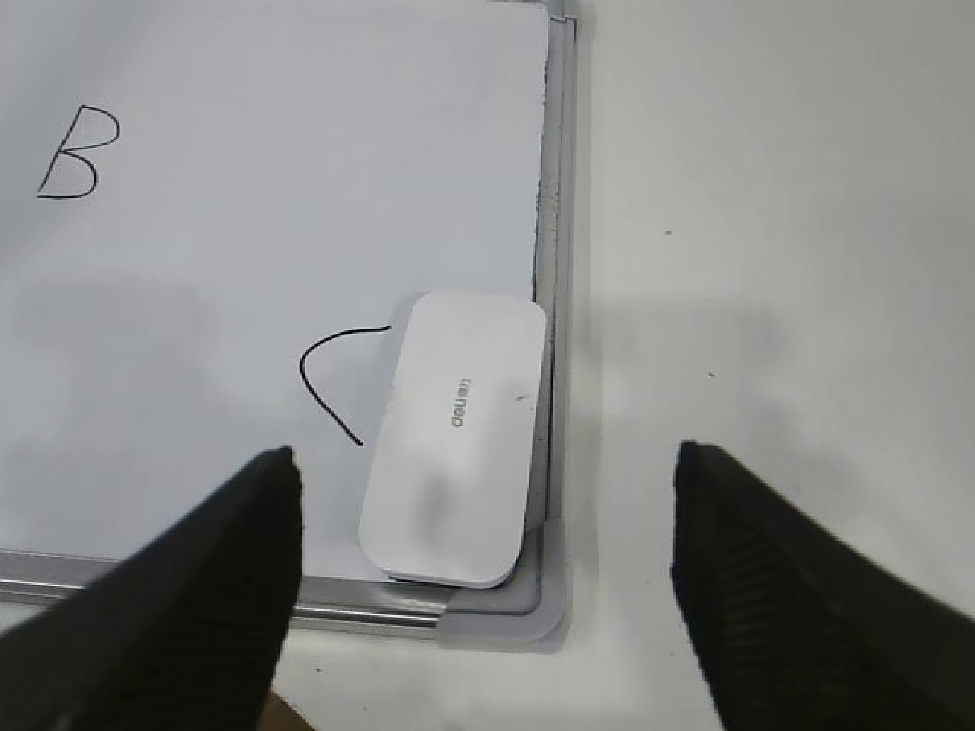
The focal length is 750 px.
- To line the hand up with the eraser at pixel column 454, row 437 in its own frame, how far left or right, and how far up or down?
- Go 0.009m left and 0.088m down.
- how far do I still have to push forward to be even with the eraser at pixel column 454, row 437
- 0.157m more.
